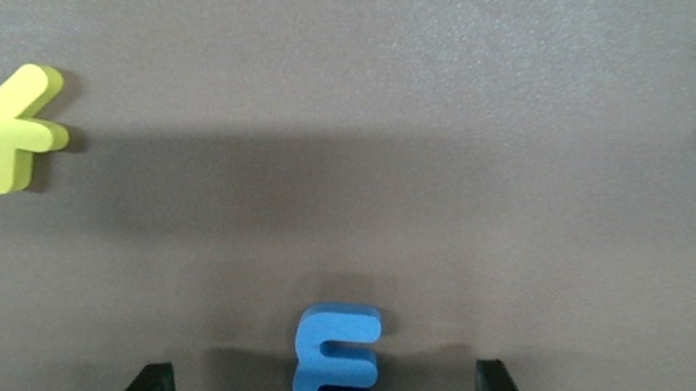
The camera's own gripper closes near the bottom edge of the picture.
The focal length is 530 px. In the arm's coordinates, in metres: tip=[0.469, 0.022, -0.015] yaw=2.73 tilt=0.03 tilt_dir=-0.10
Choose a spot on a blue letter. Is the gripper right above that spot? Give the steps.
Blue letter: at (335, 369)
Going straight down, the gripper lands at: (326, 372)
Error right in the image ≈ 0.004 m
Error up in the image ≈ 0.007 m
Image right, in the arm's axes = (cos(yaw), sin(yaw)) = (cos(2.73), sin(2.73)) = (-0.916, 0.400)
Image up, in the arm's axes = (-sin(yaw), cos(yaw)) = (-0.400, -0.916)
Move = error right · image right + error up · image up = 0.004 · (-0.916, 0.400) + 0.007 · (-0.400, -0.916) = (-0.006, -0.005) m
Target = tip + move = (0.469, 0.022) + (-0.006, -0.005) = (0.463, 0.017) m
Length of the move = √((-0.006)² + (-0.005)²) = 0.008 m
Lined up (within 0.02 m)? 0.008 < 0.02, so yes
